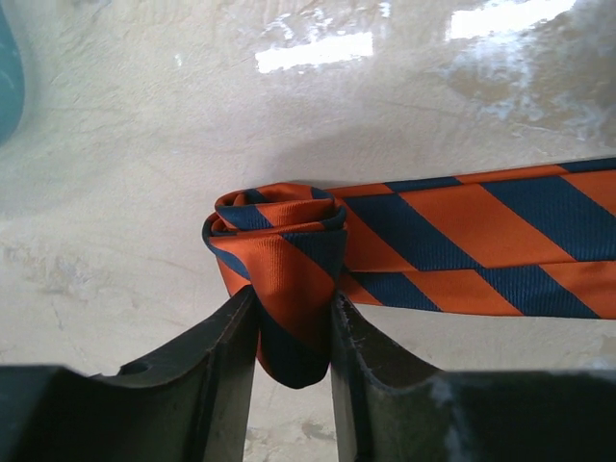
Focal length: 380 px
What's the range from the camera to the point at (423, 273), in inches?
6.5 in.

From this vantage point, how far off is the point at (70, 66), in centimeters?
19.6 cm.

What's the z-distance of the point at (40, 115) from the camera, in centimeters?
21.6 cm.

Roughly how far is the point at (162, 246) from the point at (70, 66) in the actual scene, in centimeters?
10.6 cm.

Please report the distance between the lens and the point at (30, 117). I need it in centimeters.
21.9 cm.

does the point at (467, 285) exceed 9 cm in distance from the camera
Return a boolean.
True

